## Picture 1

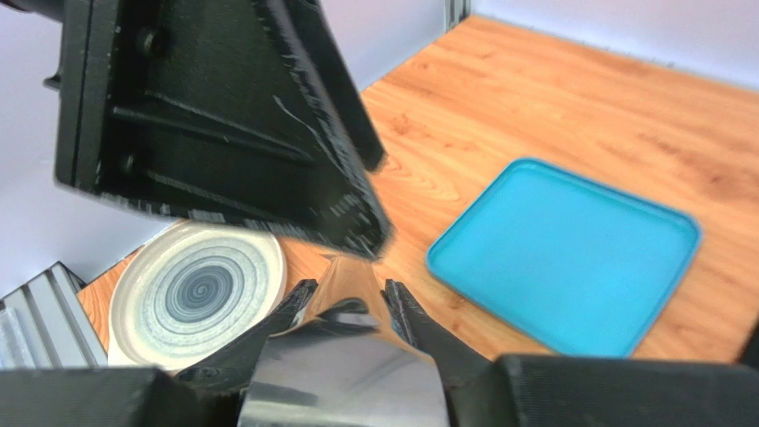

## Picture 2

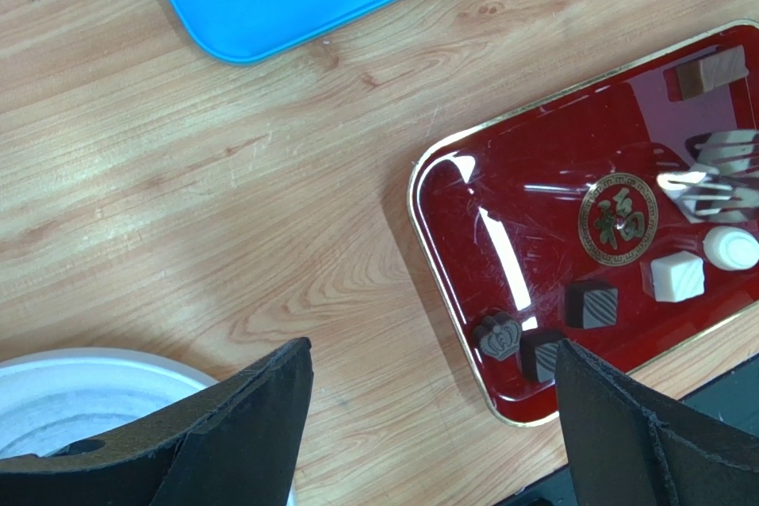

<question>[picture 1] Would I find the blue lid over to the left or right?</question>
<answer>right</answer>
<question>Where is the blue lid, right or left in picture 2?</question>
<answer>left</answer>
